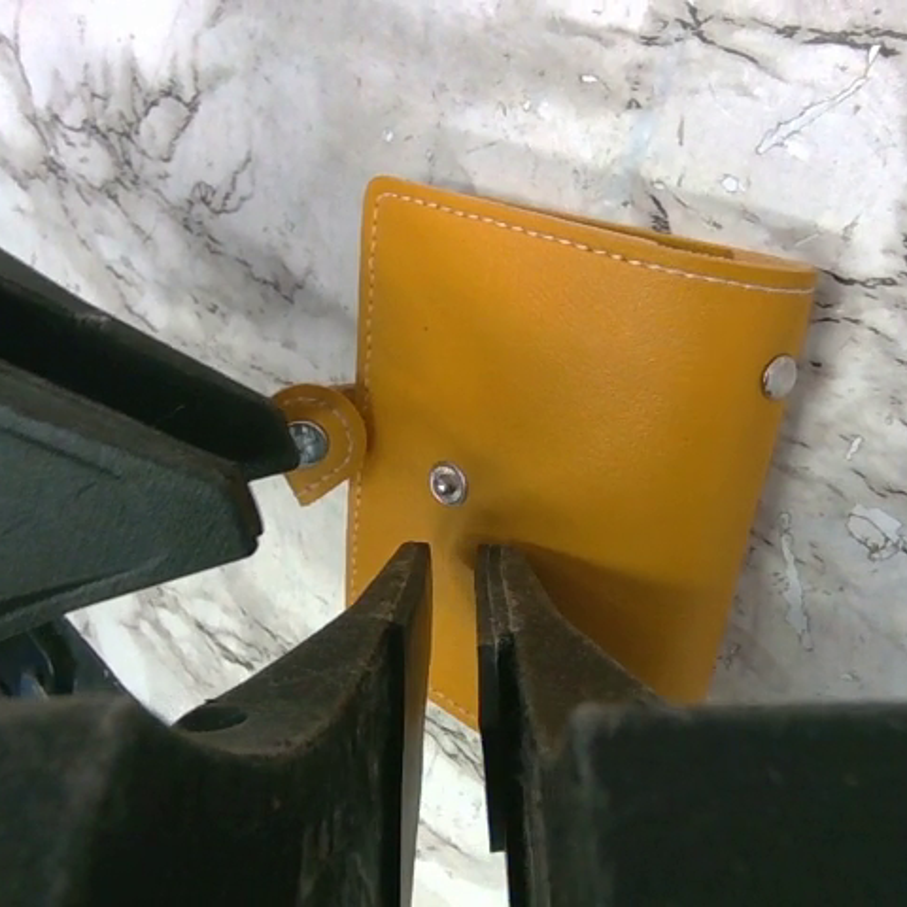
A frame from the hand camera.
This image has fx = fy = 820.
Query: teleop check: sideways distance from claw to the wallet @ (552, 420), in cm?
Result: right by 1.6 centimetres
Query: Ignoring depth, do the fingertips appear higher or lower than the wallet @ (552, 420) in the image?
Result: lower
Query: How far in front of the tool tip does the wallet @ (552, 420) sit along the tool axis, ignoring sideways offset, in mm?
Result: 10 millimetres
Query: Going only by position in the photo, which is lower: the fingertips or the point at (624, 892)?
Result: the point at (624, 892)
